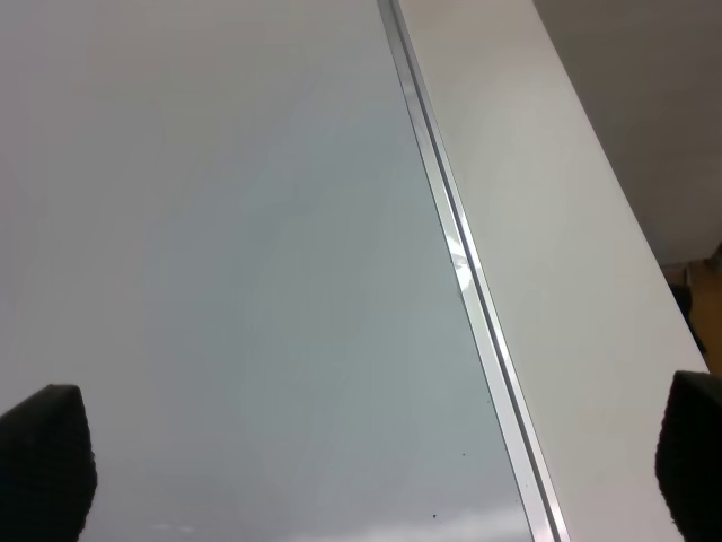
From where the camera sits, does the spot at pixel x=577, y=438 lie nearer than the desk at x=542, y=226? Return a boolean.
True
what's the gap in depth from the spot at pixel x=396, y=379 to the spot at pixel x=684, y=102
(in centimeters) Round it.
61cm.
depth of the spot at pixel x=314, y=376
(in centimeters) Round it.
41cm.
